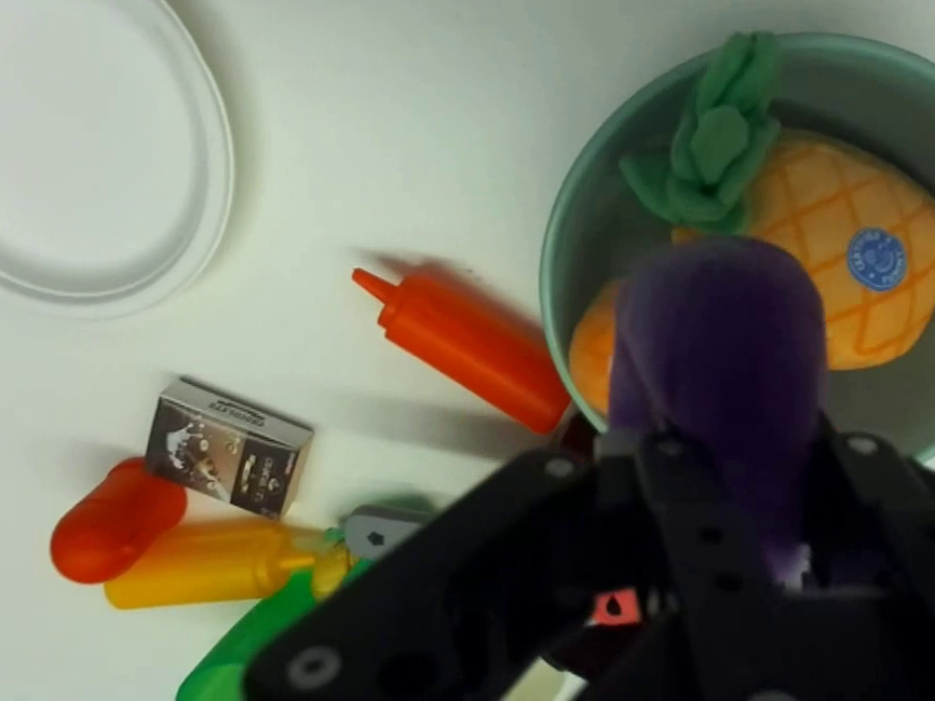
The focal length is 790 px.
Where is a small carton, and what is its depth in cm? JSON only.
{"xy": [226, 450], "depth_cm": 39.7}
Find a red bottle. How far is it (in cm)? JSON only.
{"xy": [475, 351], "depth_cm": 35.3}
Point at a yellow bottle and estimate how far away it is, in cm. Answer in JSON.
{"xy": [206, 562], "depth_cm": 41.0}
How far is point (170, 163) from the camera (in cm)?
36.3
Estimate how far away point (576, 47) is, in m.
0.33
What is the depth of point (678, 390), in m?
0.14
